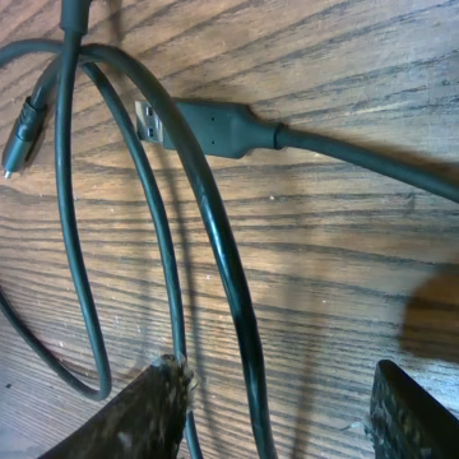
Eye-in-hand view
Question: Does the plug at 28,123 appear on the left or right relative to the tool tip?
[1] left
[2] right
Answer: [1] left

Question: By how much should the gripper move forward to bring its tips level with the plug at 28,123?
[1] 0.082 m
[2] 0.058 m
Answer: [1] 0.082 m

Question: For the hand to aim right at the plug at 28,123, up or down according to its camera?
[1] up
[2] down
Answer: [1] up

